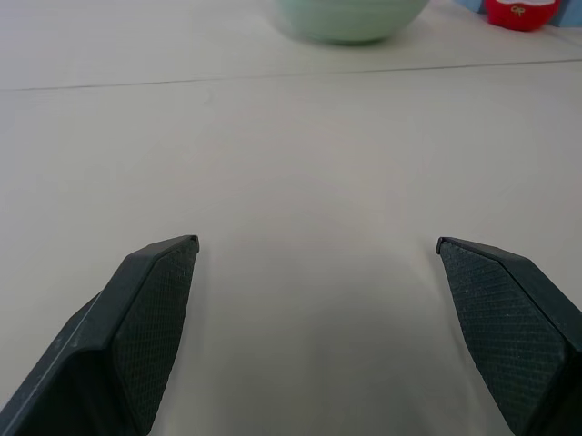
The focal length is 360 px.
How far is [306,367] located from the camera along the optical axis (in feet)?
0.29

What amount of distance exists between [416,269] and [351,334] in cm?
3.0

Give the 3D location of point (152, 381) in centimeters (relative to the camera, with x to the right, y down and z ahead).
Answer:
(-2.7, 3.1, 6.9)

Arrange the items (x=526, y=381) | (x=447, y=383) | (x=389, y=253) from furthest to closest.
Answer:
1. (x=389, y=253)
2. (x=447, y=383)
3. (x=526, y=381)

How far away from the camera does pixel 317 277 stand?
105 millimetres

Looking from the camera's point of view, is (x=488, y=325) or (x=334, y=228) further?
(x=334, y=228)

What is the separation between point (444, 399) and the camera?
84mm

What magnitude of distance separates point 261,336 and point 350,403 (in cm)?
2.7

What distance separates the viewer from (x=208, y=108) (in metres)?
0.18

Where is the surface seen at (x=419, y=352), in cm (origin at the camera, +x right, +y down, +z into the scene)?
(3.3, 3.4, 9.1)

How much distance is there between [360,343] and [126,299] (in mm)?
58

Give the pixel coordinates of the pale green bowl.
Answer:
(353, 19)

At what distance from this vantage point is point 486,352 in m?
0.08

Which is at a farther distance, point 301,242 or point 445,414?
point 301,242

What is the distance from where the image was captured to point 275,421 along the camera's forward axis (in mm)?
79

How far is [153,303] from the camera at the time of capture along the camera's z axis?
0.230 feet

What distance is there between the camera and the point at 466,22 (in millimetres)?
307

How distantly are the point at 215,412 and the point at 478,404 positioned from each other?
61mm
